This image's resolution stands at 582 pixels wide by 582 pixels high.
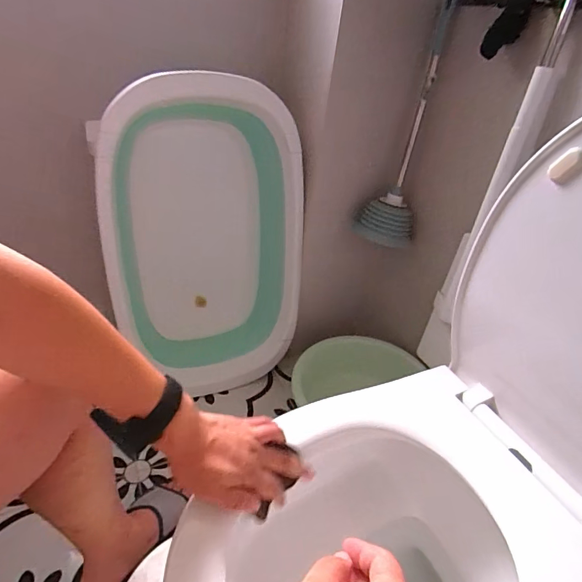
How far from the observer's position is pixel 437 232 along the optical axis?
92.6cm

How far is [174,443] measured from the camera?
1.416ft

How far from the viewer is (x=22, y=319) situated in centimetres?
33.2

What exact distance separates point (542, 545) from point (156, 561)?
1.707ft

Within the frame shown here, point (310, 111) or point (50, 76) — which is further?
point (310, 111)

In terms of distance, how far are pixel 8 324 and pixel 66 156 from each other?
91.3cm

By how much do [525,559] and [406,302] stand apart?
64.0 cm

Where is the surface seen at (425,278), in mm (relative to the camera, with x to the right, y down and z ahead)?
(322, -31, 978)

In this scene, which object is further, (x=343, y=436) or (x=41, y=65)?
(x=41, y=65)

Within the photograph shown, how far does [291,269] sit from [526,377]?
0.684 m

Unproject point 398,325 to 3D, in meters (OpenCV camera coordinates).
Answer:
(0.277, 0.089, 1.053)

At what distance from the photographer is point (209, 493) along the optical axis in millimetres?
446

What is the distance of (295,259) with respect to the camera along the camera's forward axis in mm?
1129

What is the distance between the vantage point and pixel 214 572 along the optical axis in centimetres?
44.1

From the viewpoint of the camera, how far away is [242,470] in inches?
18.13

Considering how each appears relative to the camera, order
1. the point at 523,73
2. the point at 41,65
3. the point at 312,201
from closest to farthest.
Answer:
the point at 523,73
the point at 41,65
the point at 312,201

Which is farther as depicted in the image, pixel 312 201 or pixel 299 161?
pixel 312 201

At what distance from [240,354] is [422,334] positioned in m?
0.500

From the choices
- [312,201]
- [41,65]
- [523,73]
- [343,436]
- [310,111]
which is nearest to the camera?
[343,436]

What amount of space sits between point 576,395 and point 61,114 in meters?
1.168

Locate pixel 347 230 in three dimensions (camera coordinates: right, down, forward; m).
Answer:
(0.144, -0.154, 1.042)

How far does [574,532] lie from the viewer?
0.443m

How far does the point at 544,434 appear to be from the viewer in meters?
0.543
